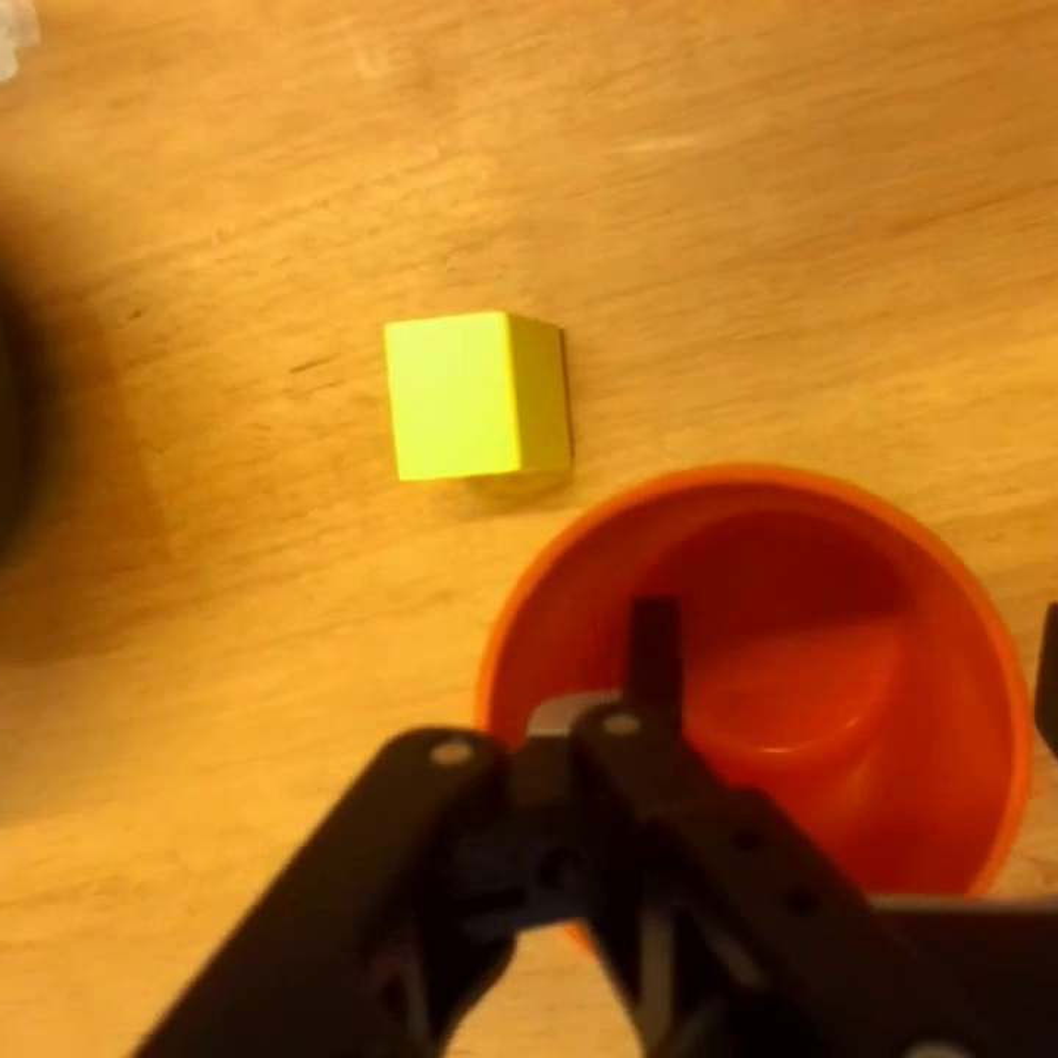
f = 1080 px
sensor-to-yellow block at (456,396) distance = 0.23 m
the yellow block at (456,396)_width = 0.04 m
